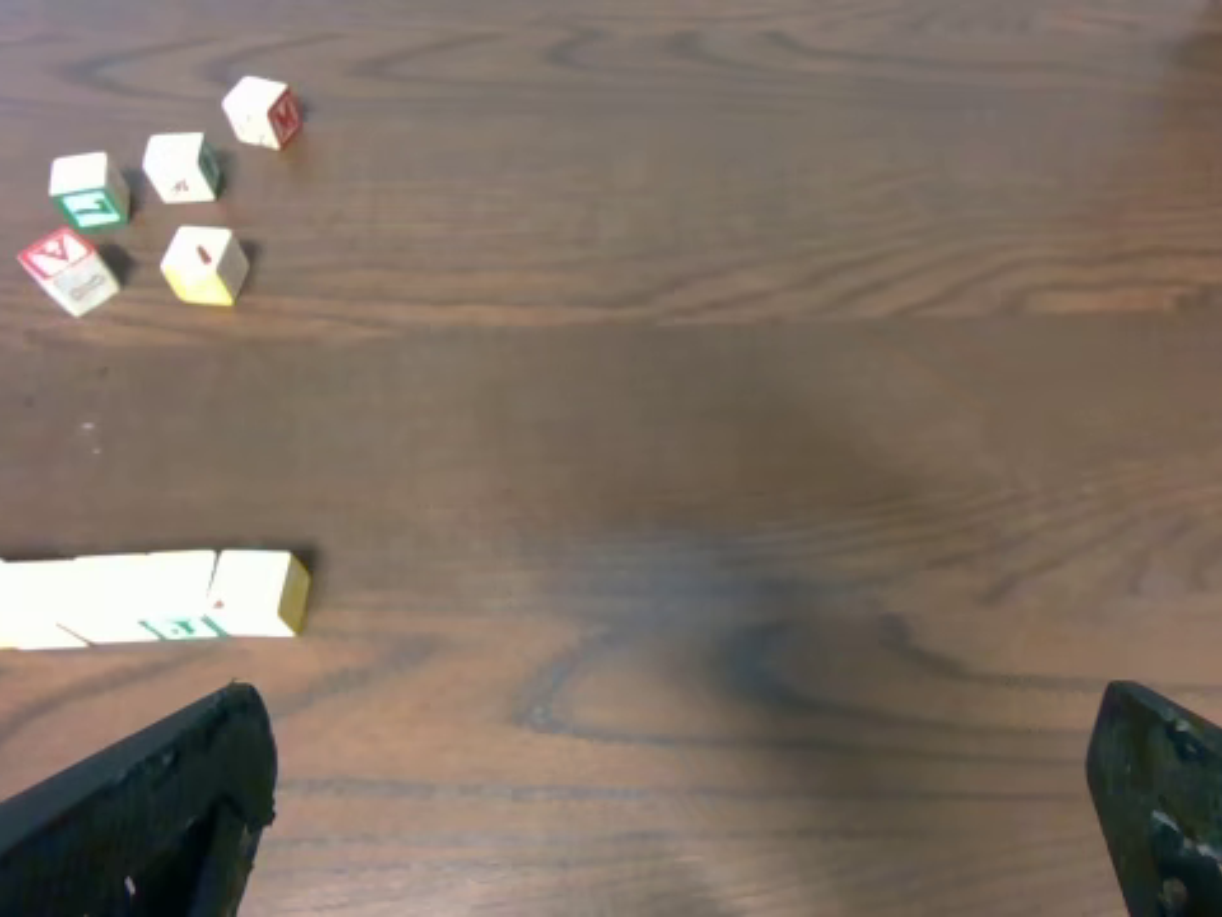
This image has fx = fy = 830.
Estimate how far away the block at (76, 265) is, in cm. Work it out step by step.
Actual span ≈ 3.4 cm
Endpoints: (49, 293), (94, 248)
Apparent span = √((94 − 49)² + (293 − 248)²) = 64 px
Depth = focal length × actual span ÷ apparent span = 830 × 3.4 ÷ 64 = 44.1 cm
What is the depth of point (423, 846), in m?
0.337
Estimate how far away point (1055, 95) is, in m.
0.606
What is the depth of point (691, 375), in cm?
46.1
